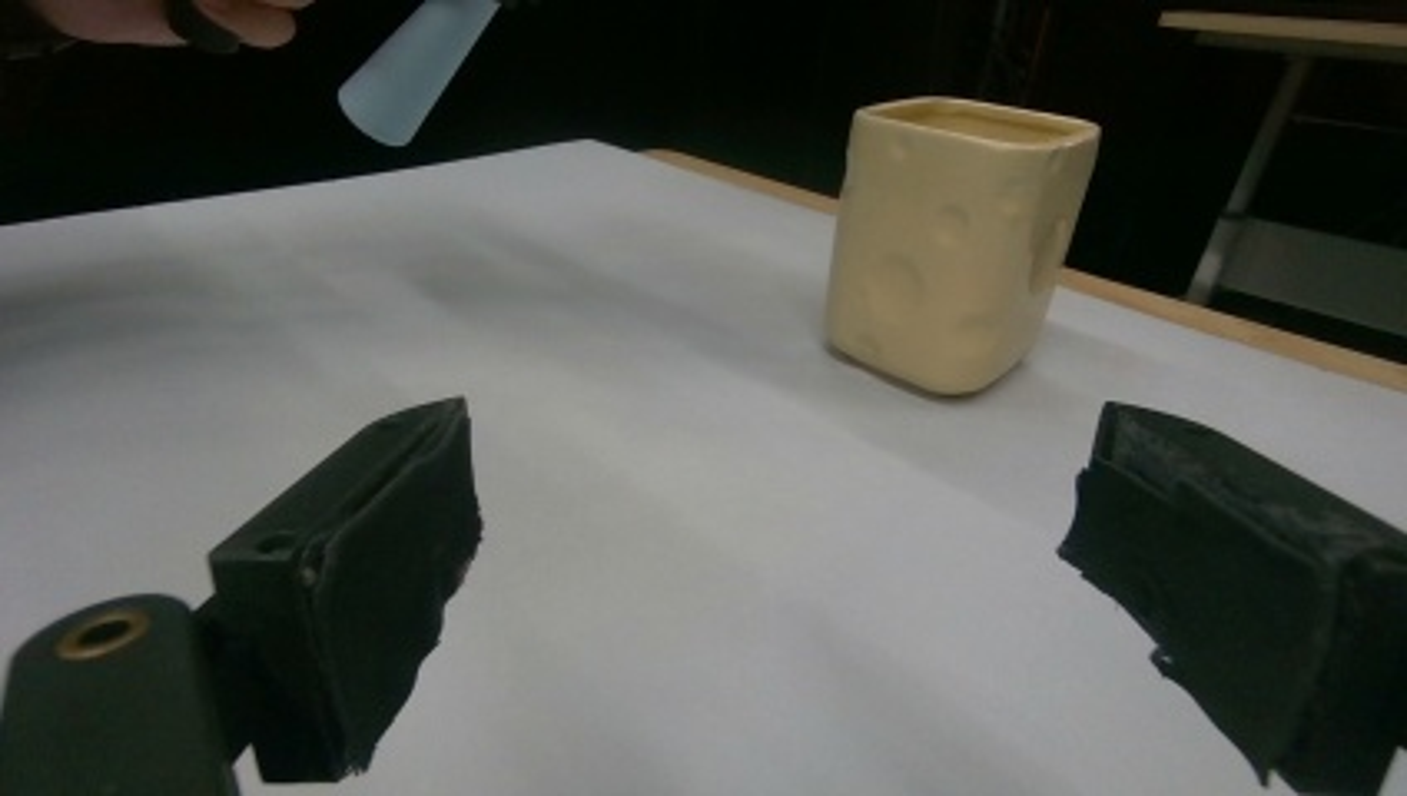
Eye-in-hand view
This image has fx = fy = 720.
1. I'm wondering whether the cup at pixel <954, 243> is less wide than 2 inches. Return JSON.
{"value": false}
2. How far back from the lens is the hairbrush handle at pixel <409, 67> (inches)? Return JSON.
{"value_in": 10.7}
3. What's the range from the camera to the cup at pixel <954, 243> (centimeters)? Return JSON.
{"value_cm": 28.1}
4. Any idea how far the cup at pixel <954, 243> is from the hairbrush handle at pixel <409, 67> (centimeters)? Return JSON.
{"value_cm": 21.9}
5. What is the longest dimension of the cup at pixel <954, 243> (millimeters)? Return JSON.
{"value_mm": 138}
